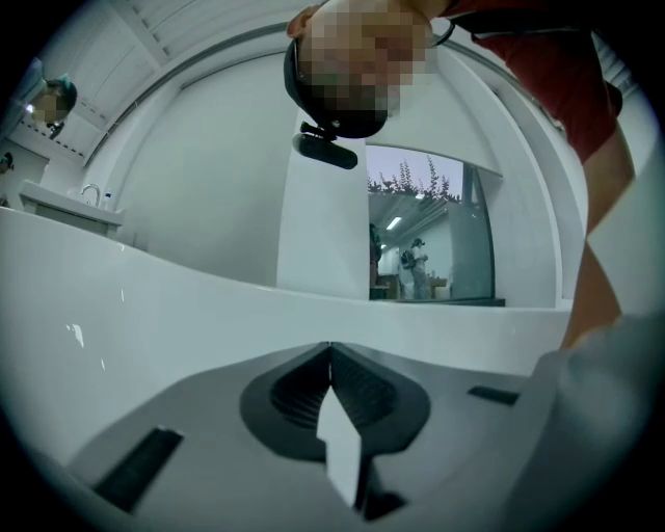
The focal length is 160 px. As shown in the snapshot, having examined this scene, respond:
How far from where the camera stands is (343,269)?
338 mm

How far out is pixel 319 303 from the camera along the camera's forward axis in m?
0.304

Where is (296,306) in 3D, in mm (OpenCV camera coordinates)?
(-69, 80, 304)

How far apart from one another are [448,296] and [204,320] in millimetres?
1047

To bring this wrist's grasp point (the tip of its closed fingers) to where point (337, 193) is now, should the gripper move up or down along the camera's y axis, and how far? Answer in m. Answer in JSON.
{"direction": "up", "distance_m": 0.225}

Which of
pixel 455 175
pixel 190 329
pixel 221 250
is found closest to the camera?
pixel 190 329

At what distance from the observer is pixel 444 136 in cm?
54.2

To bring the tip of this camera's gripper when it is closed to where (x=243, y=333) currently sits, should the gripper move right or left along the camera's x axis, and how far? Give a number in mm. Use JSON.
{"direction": "left", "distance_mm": 194}

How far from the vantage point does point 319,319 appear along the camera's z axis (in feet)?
0.983

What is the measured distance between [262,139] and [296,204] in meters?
0.500

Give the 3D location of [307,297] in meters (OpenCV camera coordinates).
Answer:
(-0.049, 0.063, 0.306)

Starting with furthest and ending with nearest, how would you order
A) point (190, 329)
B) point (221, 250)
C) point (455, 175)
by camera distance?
point (455, 175)
point (221, 250)
point (190, 329)

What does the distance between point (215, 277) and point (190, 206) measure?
0.497m

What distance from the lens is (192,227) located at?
507 millimetres

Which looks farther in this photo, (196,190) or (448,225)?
(448,225)

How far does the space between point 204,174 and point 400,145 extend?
874 mm

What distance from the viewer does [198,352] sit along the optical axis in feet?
0.893

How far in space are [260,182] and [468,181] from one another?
3.860 feet

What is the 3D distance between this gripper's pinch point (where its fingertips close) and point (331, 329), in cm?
20.1

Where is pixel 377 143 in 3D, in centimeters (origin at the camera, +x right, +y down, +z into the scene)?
(19.1, -50.6, 54.0)

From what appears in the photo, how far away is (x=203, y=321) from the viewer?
28.6cm

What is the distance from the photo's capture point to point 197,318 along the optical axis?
0.938 ft

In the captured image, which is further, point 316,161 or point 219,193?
point 219,193

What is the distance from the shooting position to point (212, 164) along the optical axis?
0.541 m

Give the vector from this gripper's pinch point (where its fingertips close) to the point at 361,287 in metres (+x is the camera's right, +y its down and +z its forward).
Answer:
(0.056, -0.007, 0.224)

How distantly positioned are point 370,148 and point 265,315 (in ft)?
2.425

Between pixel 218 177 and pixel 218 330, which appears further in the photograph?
pixel 218 177
